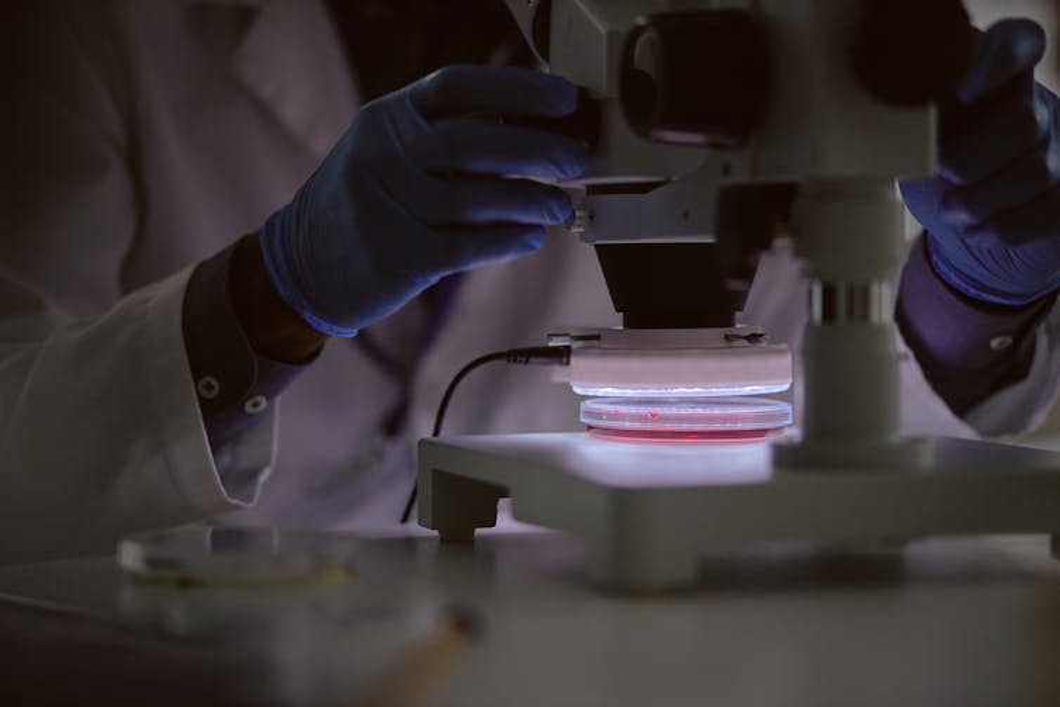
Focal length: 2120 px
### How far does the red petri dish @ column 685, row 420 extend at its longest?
Approximately 8.9 cm

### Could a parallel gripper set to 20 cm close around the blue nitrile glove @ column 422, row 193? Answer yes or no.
Yes

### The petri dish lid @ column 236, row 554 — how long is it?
Approximately 9.0 cm

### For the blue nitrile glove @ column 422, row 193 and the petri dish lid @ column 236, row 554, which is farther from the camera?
The blue nitrile glove

